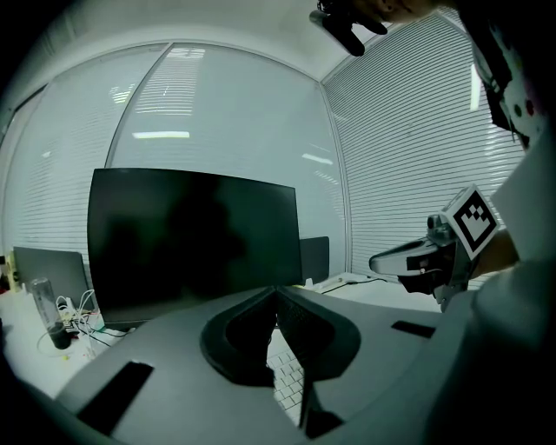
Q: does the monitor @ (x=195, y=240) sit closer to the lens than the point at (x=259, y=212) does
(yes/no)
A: Yes
